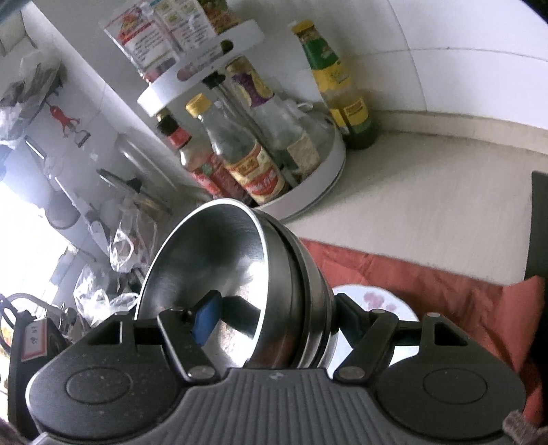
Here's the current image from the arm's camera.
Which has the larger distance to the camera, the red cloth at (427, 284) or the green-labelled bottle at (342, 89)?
green-labelled bottle
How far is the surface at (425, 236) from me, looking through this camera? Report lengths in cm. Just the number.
29.5
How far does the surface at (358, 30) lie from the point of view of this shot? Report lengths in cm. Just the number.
30.2
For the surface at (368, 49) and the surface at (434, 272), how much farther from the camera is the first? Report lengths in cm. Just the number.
6.8
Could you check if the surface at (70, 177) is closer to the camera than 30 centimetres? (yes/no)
No
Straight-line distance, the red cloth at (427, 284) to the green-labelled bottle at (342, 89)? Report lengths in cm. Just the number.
32.5
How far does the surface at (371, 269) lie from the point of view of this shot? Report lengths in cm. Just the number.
31.0
